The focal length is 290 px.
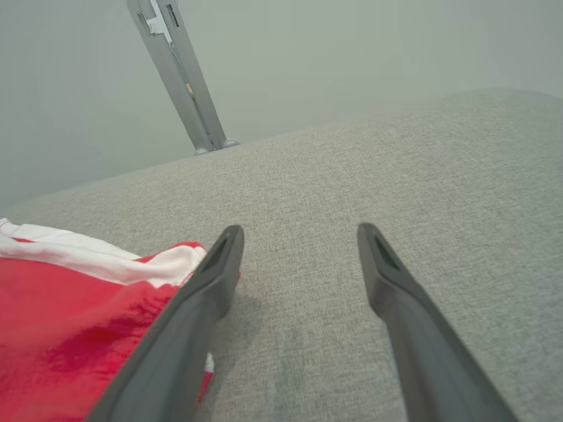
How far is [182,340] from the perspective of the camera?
67mm

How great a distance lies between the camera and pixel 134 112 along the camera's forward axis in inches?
23.01

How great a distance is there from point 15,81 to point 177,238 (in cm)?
56.7

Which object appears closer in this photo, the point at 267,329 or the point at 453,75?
the point at 267,329

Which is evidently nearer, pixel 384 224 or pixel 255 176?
pixel 384 224

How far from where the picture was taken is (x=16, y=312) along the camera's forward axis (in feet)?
0.558

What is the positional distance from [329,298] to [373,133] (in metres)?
0.195

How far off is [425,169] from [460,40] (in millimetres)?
533

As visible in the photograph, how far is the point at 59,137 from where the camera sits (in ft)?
1.943

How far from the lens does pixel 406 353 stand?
67 millimetres

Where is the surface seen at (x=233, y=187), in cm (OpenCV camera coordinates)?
(-4.2, -2.1, 25.9)

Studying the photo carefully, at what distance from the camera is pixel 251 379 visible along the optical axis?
0.135m

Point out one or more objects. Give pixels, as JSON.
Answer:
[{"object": "garment", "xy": [32, 317]}]

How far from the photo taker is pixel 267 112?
622 millimetres

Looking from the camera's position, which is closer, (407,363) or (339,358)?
(407,363)

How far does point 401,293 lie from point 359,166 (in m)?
0.183

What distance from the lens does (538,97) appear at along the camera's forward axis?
0.962 feet

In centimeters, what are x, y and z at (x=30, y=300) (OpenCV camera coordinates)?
(-15.3, 5.5, 17.5)
